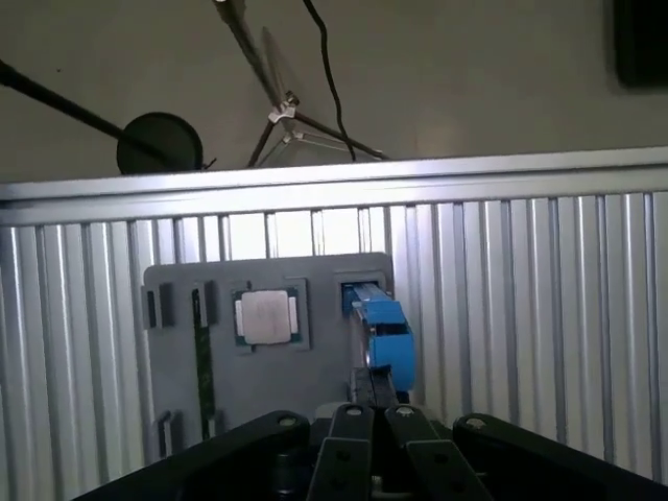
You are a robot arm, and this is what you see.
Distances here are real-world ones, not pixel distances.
The spot at pixel (x=158, y=52) lies at a distance from the spot at pixel (x=451, y=125) of about 85.2 centimeters.
Going straight from the spot at pixel (x=544, y=316) to the spot at pixel (x=81, y=161) covers 124.5 centimeters.
The estimated distance from the spot at pixel (x=293, y=19) to the spot at pixel (x=359, y=79) is 25.8 centimeters.
The spot at pixel (x=81, y=161) sits 115.8 centimeters from the camera.
The picture puts the spot at pixel (x=451, y=125) at a depth of 115.2 centimeters.
The camera sees the spot at pixel (x=359, y=79) at a depth of 115.7 centimeters.
